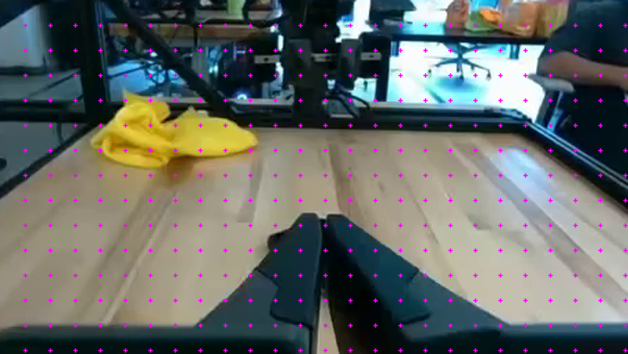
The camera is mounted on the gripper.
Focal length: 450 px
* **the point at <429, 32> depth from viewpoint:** 238 cm
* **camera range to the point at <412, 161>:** 64 cm
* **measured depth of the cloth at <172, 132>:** 63 cm
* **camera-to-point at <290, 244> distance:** 9 cm
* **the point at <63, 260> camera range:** 39 cm
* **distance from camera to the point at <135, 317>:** 33 cm
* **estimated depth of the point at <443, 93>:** 351 cm
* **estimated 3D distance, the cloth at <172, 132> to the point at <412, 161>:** 34 cm
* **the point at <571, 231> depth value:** 47 cm
